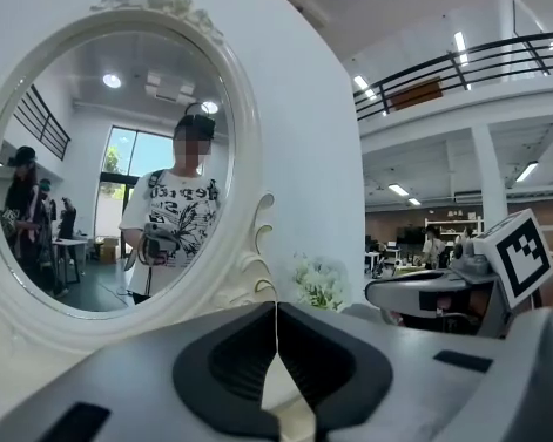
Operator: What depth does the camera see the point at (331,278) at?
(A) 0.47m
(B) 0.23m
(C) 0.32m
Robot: C
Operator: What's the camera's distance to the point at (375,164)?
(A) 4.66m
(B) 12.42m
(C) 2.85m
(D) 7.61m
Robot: C
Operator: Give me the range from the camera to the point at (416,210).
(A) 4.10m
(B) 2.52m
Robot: A
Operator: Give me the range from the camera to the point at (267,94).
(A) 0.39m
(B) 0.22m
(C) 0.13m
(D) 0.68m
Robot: A
